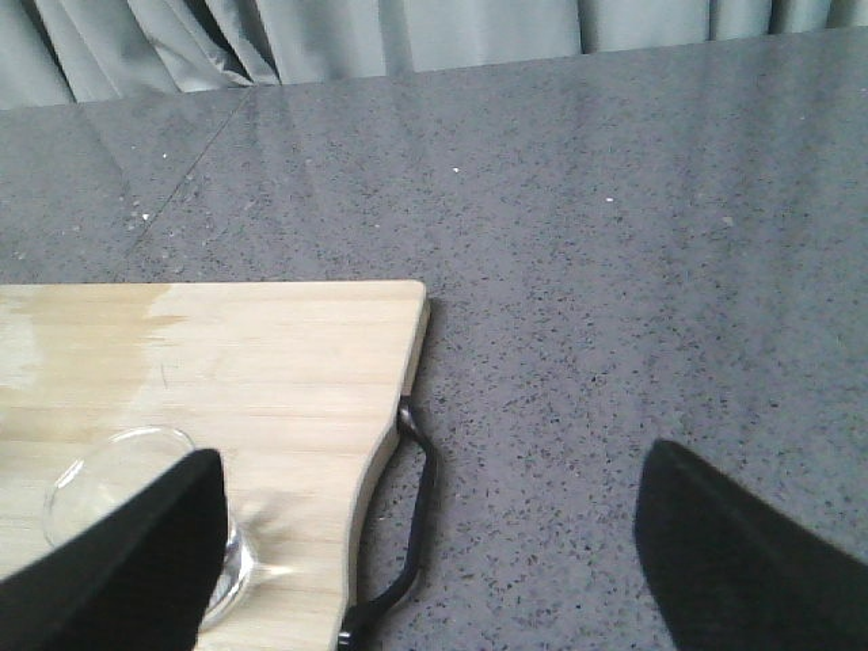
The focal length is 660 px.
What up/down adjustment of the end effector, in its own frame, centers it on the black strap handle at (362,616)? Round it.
4 inches down.
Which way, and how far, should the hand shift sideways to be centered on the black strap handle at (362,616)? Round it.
1 inch to the left.
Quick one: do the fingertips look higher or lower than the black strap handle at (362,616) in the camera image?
In the camera image, the fingertips appear higher than the black strap handle at (362,616).
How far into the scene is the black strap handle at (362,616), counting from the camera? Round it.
About 9 inches.
